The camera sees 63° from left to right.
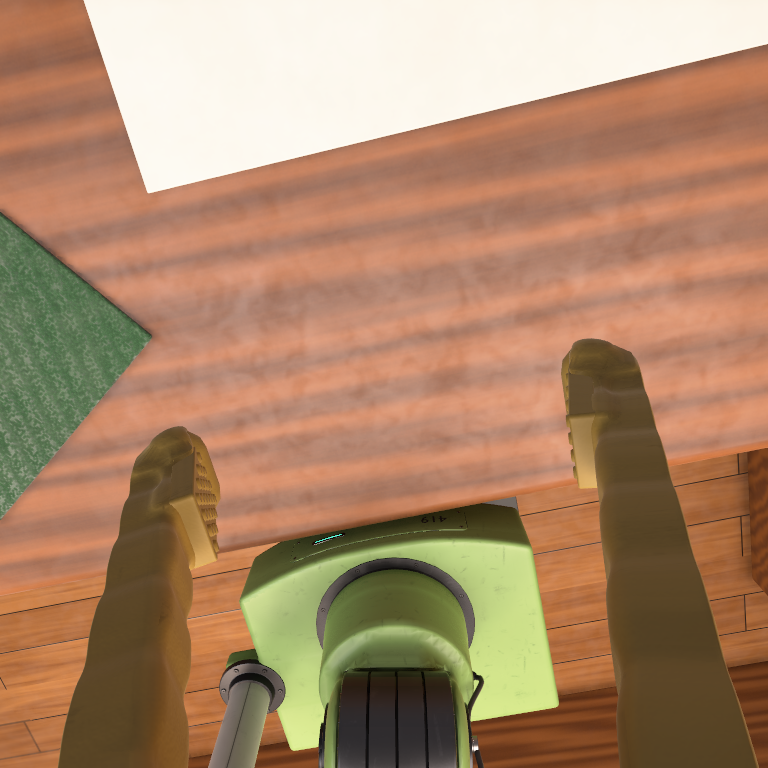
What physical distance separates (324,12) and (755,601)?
6.224ft

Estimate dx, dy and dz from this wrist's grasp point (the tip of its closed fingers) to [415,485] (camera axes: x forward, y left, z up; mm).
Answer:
(600, -39, -114)

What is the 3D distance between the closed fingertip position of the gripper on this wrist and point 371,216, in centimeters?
53.1

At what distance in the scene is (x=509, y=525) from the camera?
0.808m

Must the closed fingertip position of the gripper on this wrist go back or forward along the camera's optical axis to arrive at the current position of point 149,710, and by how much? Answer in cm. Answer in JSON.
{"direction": "back", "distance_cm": 9.1}

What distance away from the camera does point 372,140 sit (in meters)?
0.644

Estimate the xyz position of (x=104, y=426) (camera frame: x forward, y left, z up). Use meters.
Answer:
(0.750, 0.335, -0.051)

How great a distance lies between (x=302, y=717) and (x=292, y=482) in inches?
13.57

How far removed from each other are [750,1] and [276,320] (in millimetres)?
566

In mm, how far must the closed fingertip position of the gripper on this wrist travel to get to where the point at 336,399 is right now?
566

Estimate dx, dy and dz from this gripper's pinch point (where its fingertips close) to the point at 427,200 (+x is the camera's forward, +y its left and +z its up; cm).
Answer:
(48.9, -4.6, 20.6)

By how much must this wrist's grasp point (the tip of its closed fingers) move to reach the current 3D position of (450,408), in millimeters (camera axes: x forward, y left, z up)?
(566, -78, -18)

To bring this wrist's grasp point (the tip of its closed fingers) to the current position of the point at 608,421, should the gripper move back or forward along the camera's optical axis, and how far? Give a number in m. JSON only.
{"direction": "back", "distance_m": 0.045}

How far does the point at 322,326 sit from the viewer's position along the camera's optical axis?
2.323 ft

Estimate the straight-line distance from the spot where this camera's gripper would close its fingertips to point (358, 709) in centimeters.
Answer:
52.3

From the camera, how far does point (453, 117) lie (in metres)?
0.632

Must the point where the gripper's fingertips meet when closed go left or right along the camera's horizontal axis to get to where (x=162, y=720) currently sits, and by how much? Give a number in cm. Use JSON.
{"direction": "left", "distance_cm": 2.9}

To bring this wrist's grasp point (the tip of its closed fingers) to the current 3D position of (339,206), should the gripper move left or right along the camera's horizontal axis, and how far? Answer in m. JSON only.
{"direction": "left", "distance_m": 0.048}

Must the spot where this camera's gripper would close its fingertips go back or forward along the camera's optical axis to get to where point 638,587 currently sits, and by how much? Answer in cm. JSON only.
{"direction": "back", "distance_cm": 9.2}

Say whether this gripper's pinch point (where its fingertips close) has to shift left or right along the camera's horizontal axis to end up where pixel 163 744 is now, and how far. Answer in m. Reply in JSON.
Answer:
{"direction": "left", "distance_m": 0.029}
